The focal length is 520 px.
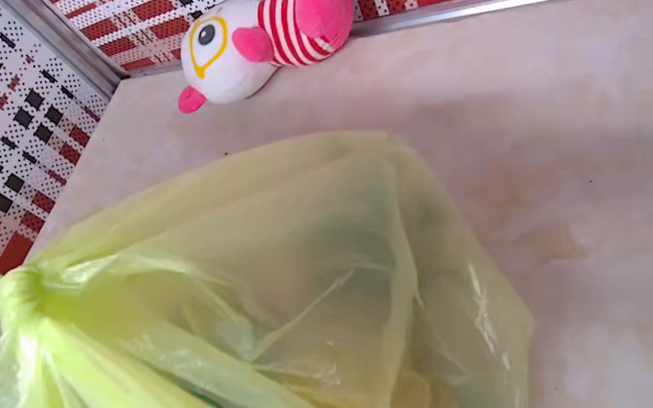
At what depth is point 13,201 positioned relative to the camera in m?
0.68

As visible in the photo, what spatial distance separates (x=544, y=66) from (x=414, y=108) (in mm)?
99

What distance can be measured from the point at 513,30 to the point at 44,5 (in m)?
0.61

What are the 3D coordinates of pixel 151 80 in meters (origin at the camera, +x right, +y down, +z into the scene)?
(-0.244, -0.159, 0.691)

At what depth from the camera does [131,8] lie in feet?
2.16

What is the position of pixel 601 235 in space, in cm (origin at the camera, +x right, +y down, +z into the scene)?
(16.1, 1.8, 32.9)

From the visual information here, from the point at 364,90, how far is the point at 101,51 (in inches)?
18.94

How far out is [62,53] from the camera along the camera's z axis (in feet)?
2.35

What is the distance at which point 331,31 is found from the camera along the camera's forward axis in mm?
478

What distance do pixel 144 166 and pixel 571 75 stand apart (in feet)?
1.45

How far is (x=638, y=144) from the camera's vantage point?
0.35 metres

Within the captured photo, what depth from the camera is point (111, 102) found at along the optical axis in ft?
2.34

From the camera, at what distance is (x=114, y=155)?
642 millimetres

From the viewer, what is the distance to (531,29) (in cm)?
43.2

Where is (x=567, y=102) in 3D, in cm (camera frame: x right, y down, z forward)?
(16.6, -6.6, 38.5)

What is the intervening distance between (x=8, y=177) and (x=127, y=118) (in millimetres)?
188

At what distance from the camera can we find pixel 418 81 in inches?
18.16
